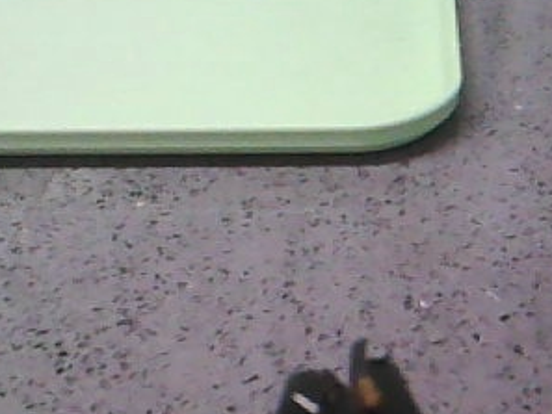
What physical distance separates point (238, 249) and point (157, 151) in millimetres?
55

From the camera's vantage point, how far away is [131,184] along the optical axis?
28.4 centimetres

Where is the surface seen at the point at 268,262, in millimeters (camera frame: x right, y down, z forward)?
(-2, 15, 244)

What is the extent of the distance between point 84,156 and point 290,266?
9.4cm

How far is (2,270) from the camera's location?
9.97 inches

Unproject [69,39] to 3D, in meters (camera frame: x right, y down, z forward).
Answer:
(-0.083, -0.067, 0.374)

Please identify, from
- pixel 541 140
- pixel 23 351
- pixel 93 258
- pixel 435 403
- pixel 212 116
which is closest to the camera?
pixel 435 403

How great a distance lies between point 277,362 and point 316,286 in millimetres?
29

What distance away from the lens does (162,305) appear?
234 mm

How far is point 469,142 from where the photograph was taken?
0.942ft

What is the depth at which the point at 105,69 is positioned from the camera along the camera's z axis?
348 mm

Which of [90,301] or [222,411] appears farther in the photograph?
[90,301]

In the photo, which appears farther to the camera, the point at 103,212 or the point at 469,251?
the point at 103,212

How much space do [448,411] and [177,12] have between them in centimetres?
24.9

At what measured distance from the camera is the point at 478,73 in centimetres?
32.8

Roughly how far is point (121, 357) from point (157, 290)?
0.025 metres

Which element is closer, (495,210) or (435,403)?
(435,403)

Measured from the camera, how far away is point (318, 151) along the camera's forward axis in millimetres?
283

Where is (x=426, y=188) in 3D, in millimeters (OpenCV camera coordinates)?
(44, -5, 268)

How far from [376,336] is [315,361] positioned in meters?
0.016

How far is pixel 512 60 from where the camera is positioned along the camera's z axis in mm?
334

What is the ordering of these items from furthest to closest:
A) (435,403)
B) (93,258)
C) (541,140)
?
(541,140) > (93,258) > (435,403)

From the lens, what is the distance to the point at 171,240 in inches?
10.14
